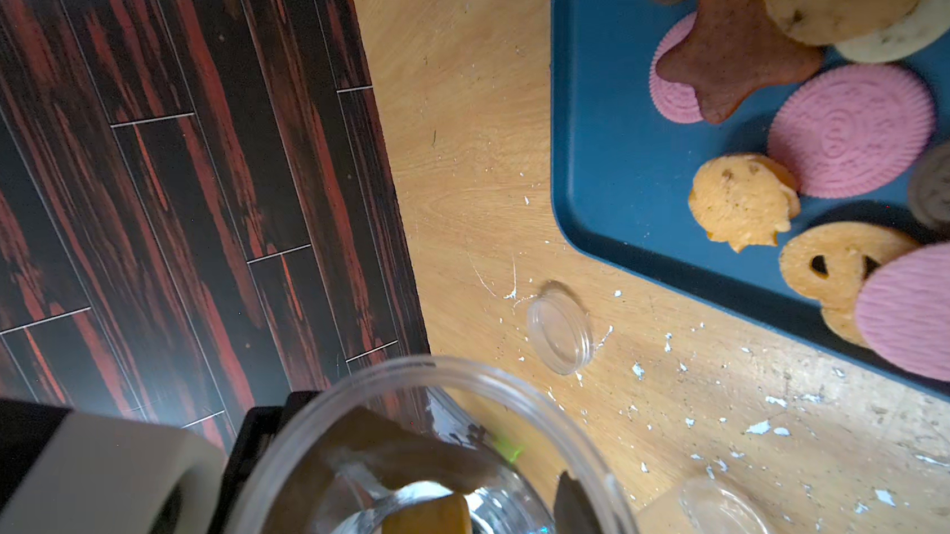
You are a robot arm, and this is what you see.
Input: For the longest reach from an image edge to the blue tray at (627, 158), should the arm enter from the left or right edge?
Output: left
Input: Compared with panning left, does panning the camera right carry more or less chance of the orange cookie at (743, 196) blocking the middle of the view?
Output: more
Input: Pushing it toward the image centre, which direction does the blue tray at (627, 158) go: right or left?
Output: left
